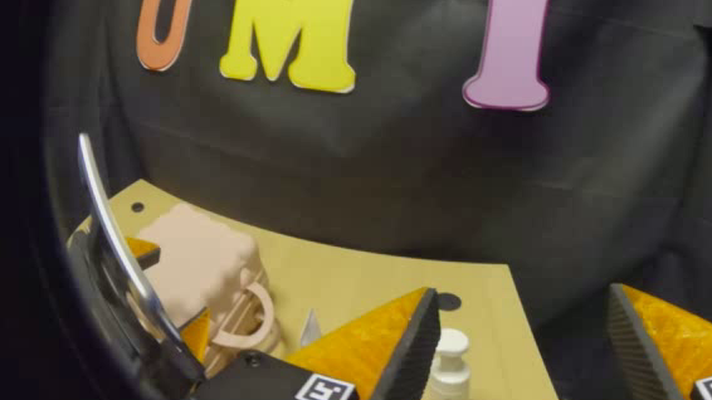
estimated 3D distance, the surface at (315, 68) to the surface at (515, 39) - 39.2 centimeters.
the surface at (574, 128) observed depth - 71.6 centimeters.
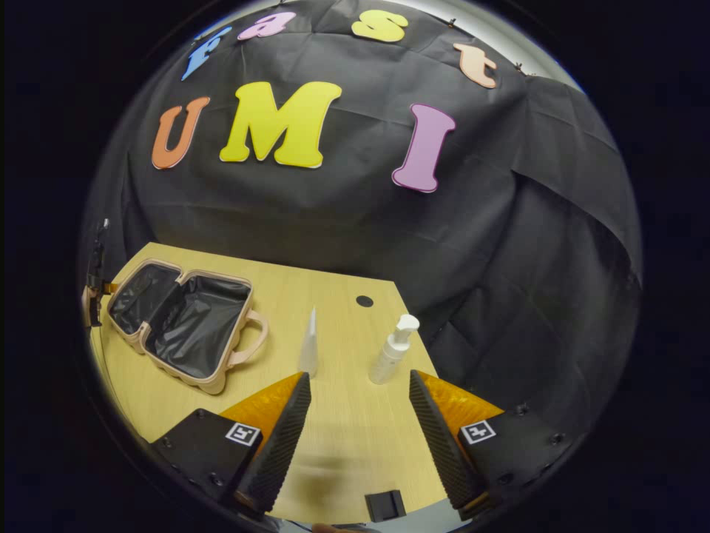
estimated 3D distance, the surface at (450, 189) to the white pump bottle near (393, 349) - 65.2 centimeters.
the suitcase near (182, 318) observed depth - 43.1 centimeters.
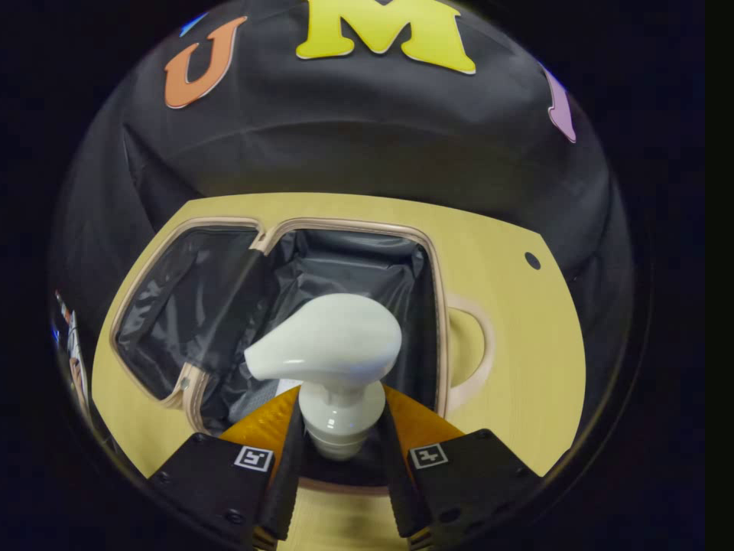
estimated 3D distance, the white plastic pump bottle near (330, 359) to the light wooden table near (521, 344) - 32.9 centimeters.
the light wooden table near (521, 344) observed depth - 29.6 centimeters.
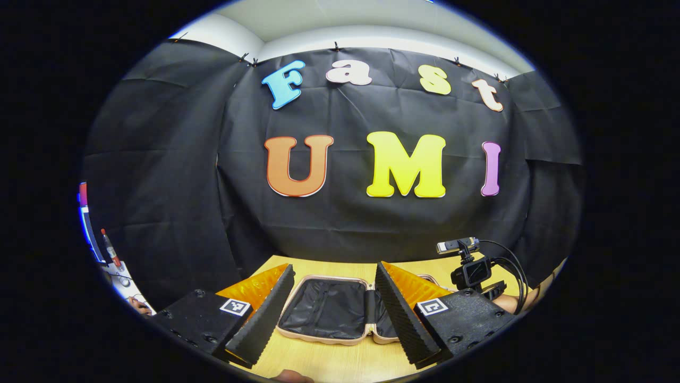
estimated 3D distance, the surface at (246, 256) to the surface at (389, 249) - 69.4 centimeters.
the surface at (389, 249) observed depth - 65.8 centimeters.
